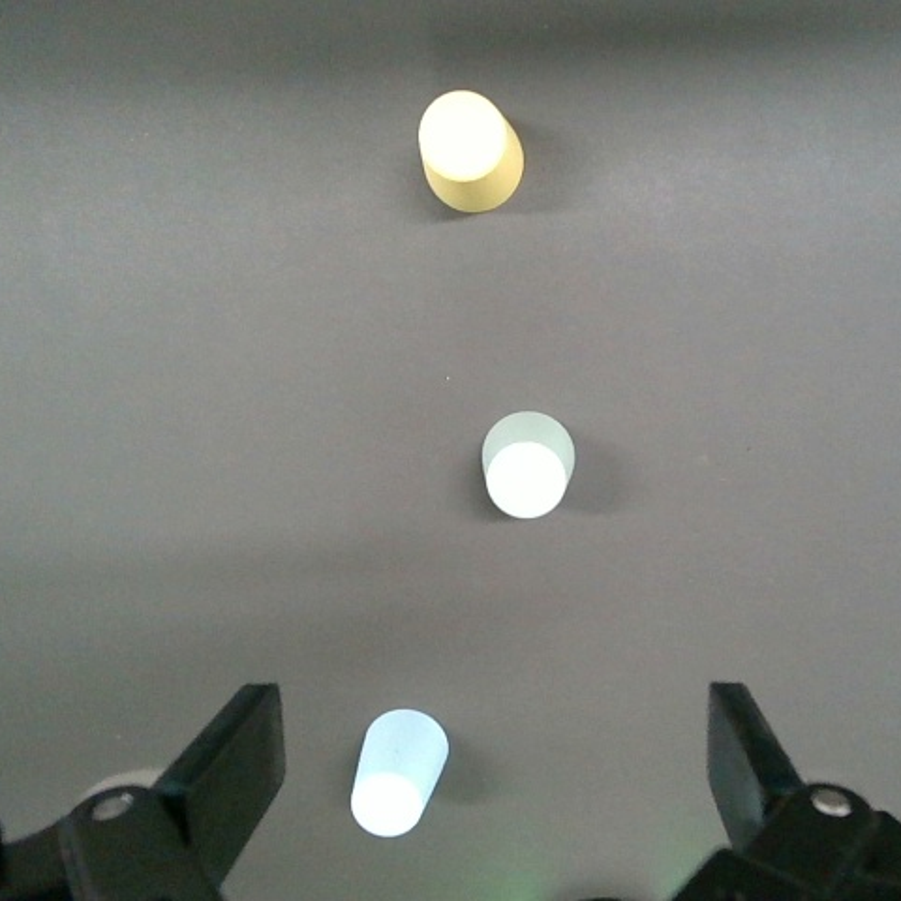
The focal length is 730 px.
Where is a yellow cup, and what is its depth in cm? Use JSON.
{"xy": [470, 151], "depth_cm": 47.4}
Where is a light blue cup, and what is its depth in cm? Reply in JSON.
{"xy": [398, 772], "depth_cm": 57.8}
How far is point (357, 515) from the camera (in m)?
0.616
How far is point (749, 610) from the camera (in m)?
0.628
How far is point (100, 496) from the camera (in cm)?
61.6
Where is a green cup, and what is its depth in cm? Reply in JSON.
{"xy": [528, 464], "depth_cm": 51.4}
